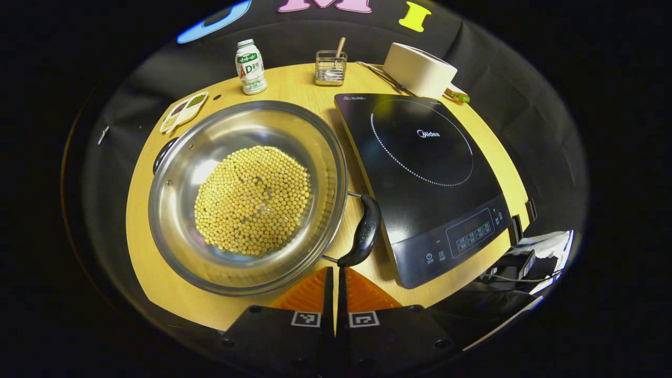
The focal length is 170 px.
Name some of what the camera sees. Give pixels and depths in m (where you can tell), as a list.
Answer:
- pot [246, 197]: 0.213 m
- desk [157, 273]
- cooktop [425, 178]: 0.197 m

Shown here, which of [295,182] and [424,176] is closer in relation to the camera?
[424,176]

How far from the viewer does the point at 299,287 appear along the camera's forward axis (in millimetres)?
96

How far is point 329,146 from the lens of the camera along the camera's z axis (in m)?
0.186

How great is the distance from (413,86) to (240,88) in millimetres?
491

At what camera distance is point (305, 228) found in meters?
0.201

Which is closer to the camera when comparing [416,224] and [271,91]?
[416,224]

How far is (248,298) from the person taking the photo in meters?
0.163

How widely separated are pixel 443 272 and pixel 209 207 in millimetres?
338

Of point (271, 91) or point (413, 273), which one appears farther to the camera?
point (271, 91)

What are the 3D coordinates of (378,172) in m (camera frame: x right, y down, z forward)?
(0.053, -0.027, 0.197)

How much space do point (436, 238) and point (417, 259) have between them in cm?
3.7

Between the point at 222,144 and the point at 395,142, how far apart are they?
0.882 ft

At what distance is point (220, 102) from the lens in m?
0.319

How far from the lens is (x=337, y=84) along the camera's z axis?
0.340 m

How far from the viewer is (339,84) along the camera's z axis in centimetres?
34.0

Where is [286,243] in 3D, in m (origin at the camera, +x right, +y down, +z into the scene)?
(-0.060, 0.072, 0.195)

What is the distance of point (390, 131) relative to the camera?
22.3 centimetres
